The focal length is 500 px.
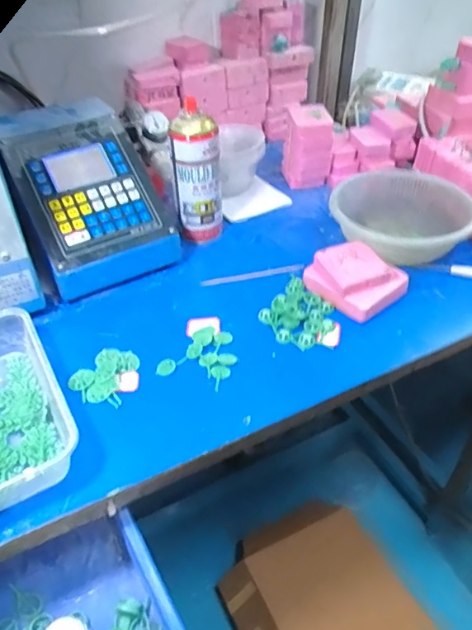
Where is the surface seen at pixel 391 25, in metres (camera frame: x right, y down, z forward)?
(0.334, -0.621, 1.069)

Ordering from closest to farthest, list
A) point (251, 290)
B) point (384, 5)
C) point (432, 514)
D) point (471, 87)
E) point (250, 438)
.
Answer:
1. point (250, 438)
2. point (251, 290)
3. point (471, 87)
4. point (384, 5)
5. point (432, 514)

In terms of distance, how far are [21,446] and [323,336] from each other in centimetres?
32.8

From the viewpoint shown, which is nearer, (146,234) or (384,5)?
(146,234)

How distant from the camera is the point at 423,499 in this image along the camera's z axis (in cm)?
113.7

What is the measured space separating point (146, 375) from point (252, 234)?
0.927 ft

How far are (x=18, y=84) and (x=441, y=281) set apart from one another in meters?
0.602

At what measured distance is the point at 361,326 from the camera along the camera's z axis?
1.897ft

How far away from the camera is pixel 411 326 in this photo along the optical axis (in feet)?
1.907

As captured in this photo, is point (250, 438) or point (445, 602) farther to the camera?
point (445, 602)

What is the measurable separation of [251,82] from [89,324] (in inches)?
21.09

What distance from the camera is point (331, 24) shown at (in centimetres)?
89.0

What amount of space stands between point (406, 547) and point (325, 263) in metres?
0.867

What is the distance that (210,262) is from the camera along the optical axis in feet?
2.237

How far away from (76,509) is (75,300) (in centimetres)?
27.3

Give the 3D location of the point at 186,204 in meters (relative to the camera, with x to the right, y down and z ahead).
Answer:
(-0.067, -0.149, 0.670)

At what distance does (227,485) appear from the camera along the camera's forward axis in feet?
3.813

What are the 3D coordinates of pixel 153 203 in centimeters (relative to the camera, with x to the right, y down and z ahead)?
(-10.8, -14.5, 64.7)

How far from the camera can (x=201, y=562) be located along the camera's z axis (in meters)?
1.104

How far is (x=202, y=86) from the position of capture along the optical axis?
0.824 meters

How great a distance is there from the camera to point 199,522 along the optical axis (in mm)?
1138

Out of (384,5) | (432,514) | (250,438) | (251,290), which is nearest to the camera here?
(250,438)

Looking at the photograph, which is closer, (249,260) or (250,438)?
(250,438)
